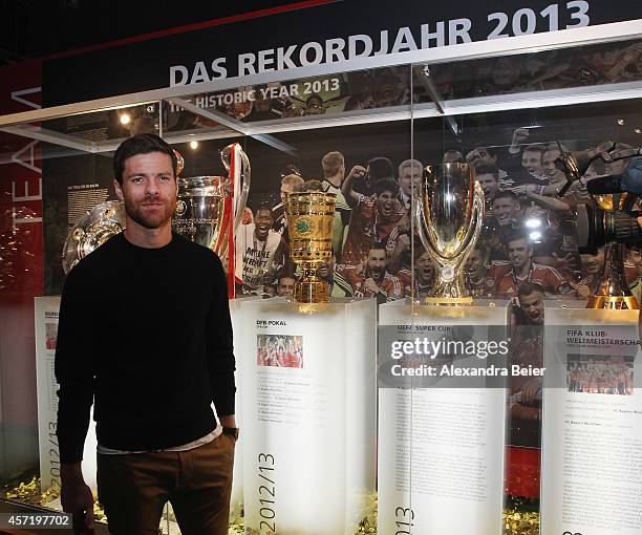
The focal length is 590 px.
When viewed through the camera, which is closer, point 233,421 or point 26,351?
point 233,421

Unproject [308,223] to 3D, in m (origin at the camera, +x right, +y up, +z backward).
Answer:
(-0.04, 0.14, -1.90)

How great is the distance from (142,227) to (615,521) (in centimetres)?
155

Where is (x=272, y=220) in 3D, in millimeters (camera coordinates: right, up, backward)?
(-177, 169, -2150)

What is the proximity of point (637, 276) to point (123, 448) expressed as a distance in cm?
149

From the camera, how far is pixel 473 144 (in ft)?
6.06

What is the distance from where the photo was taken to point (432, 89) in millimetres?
1785

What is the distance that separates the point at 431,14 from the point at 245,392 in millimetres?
1680

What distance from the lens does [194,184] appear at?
1.99 meters

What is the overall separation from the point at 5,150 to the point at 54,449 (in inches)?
48.2

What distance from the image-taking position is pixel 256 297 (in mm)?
2125

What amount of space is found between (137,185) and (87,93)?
1.68 m

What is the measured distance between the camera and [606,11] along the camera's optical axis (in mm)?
2199

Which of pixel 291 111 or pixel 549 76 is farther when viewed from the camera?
pixel 291 111

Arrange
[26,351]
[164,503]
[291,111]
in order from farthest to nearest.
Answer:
[26,351] → [291,111] → [164,503]

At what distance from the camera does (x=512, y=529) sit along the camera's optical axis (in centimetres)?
180

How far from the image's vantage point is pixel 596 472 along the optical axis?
165cm

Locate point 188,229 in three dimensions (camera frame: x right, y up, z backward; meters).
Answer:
(-0.44, 0.13, -1.99)

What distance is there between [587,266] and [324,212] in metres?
0.81

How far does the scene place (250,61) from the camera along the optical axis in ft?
9.04

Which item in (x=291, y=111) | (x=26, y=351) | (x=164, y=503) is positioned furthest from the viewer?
(x=26, y=351)

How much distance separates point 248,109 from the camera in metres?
2.06

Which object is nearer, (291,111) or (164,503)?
(164,503)
